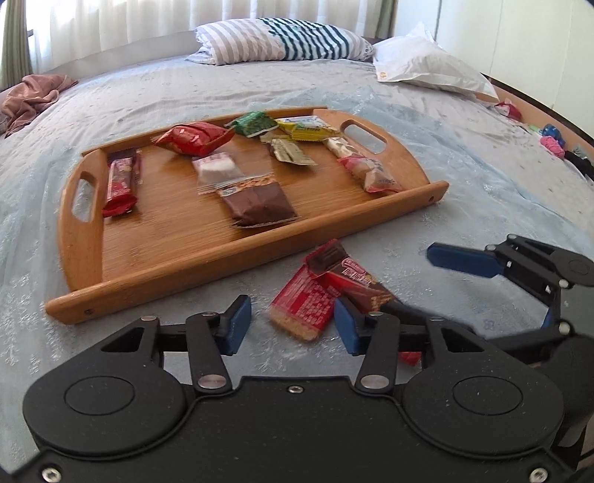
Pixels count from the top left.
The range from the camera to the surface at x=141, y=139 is 0.308 m.
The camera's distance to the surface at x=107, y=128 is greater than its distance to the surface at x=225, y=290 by 0.214 m.
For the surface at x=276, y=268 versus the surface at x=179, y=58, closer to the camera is the surface at x=276, y=268.
